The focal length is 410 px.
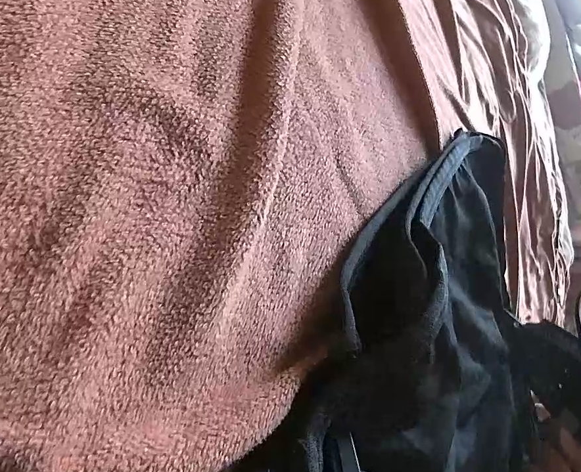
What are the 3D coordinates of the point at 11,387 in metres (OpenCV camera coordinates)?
(-0.050, 0.023, 0.054)

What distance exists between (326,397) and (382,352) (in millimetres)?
24

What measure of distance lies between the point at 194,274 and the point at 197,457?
0.043 meters

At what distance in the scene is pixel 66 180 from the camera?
69 mm

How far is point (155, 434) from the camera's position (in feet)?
0.242

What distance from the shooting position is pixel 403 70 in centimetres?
20.5

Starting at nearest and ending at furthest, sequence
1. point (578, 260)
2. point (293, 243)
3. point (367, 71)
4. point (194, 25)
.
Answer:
point (194, 25), point (293, 243), point (367, 71), point (578, 260)

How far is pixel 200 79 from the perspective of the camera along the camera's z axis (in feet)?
0.327

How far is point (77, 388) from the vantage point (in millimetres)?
62

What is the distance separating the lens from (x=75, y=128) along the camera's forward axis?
0.071 m

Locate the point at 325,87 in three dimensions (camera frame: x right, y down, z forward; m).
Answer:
(0.013, -0.059, 0.148)

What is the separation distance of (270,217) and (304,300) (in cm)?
2.9

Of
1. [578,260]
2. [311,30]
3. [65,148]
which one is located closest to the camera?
[65,148]

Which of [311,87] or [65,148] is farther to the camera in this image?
[311,87]

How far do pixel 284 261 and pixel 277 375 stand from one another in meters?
0.034

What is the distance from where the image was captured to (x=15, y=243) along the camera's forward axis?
0.060 metres

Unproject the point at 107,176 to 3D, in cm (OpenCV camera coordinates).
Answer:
(-3.7, -1.4, 7.6)

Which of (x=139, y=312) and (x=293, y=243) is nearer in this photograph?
(x=139, y=312)

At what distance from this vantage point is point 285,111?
4.58 inches

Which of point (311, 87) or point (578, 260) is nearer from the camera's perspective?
point (311, 87)

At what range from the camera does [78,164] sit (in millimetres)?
71

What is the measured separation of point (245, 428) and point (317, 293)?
52 millimetres
